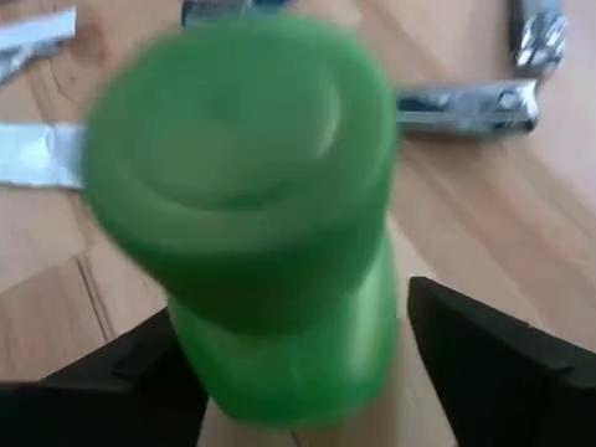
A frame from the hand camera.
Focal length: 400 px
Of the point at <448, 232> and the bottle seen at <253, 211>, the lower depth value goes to the bottle seen at <253, 211>.
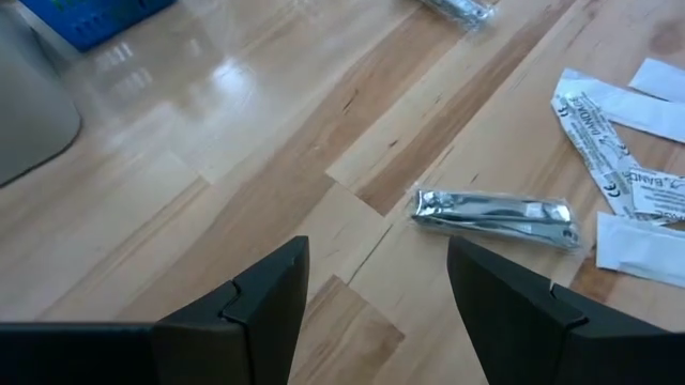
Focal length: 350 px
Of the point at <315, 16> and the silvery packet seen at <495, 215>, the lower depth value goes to the silvery packet seen at <495, 215>.
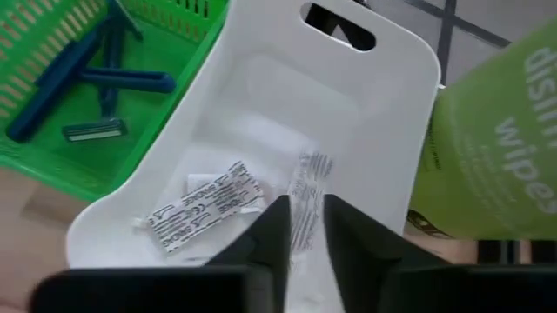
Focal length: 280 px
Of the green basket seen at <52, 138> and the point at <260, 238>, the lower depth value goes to the point at <260, 238>.
